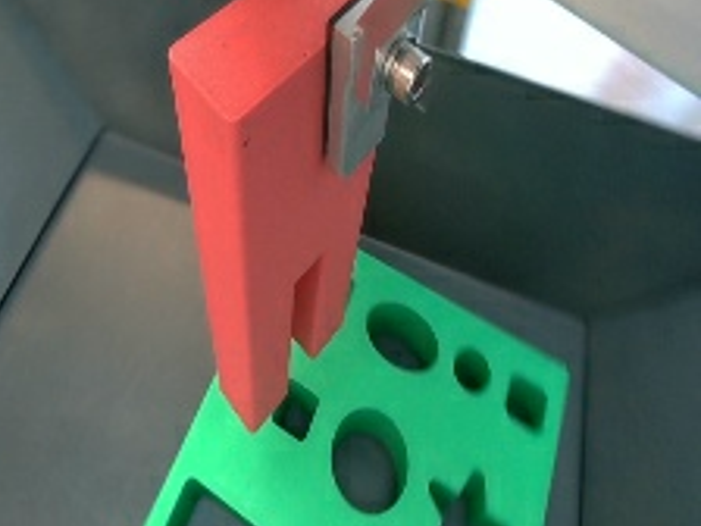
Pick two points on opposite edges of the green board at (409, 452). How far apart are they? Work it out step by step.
Real size: about 24.0 cm
Endpoints: (199, 416), (548, 477)
Apparent size = sqrt((548 - 199)^2 + (477 - 416)^2) = 354 px
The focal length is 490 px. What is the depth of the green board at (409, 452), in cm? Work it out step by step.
Distance from the camera = focal length * real size / apparent size = 490 * 24.0 / 354 = 33.2 cm
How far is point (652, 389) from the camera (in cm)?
35.7
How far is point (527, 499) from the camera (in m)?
0.32
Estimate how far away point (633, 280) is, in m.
0.38
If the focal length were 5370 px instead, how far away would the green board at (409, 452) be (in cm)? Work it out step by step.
Distance from the camera = focal length * real size / apparent size = 5370 * 24.0 / 354 = 364.1 cm
